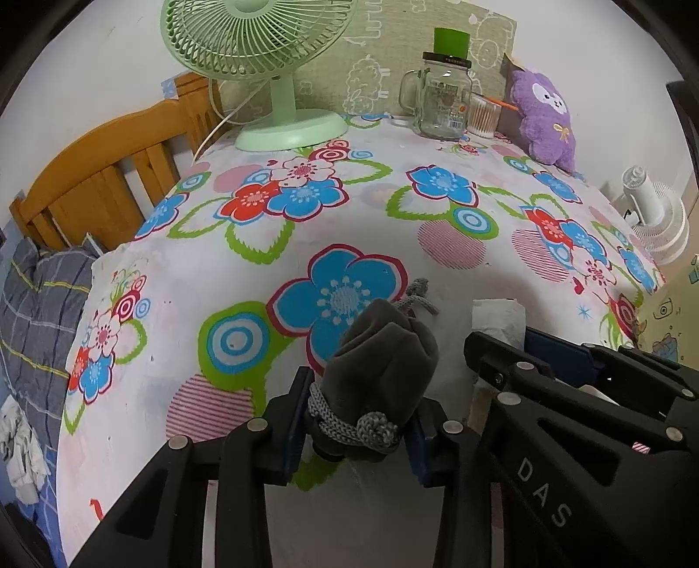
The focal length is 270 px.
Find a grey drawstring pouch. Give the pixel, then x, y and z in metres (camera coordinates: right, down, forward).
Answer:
(385, 367), at (0.010, 0.018, 0.078)

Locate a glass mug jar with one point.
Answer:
(441, 105)

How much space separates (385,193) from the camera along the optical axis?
0.23 meters

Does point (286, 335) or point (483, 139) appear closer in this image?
point (286, 335)

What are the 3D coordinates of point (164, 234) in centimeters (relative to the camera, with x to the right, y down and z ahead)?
(-17.6, -6.6, 20.1)

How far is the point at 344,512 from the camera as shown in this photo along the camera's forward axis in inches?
3.58

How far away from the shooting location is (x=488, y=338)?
110 mm

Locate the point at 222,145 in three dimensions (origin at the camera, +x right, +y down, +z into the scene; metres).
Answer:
(-0.206, -0.254, 0.336)

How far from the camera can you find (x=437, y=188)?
9.34 inches

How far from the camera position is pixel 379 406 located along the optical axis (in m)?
0.08

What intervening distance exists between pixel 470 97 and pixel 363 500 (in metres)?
0.47

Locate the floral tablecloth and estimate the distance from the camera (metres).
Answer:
(350, 236), 0.191 metres

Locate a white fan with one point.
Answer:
(655, 214)

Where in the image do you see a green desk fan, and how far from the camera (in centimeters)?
(280, 88), 27.2 centimeters

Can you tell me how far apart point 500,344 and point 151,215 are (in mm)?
332

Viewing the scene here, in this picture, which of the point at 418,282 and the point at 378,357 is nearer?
the point at 378,357

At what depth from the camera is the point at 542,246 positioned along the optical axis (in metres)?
0.19

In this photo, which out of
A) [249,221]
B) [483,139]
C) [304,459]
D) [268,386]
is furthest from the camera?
[483,139]

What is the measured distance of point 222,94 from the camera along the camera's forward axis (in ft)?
1.12

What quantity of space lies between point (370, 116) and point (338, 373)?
48.4 cm

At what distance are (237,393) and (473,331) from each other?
0.404 feet

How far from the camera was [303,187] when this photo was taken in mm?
234
